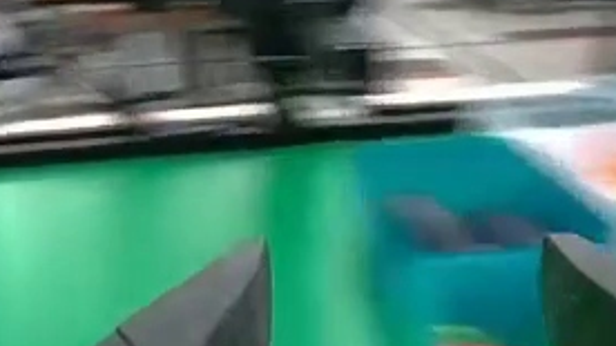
<question>Depth order question: does the spot at 246,126 come after the spot at 554,271 going away from the camera? Return JSON.</question>
<answer>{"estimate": true}</answer>
<question>What's the spatial distance between the spot at 239,289 and the spot at 554,271? Report lengths in inches. Return JSON.</question>
<answer>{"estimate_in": 1.7}</answer>
<question>Tell me the distance between the camera and the spot at 239,289. Report lengths in inches. Return JSON.</question>
<answer>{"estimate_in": 3.5}</answer>
<question>Camera distance of the spot at 88,123? Report lengths in inches. Return JSON.</question>
<answer>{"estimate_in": 32.3}</answer>
<question>quick q: the spot at 342,237 under 49 in from the cam? Return JSON.</question>
<answer>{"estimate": true}</answer>
<question>Please tell me the depth of the spot at 280,45 as seen from the camera. Report lengths in inches. Return JSON.</question>
<answer>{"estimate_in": 29.1}</answer>
<question>In the actual world, the spot at 59,260 is how far from the spot at 88,123? Report lengths in inches. Return JSON.</question>
<answer>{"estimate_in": 12.1}</answer>
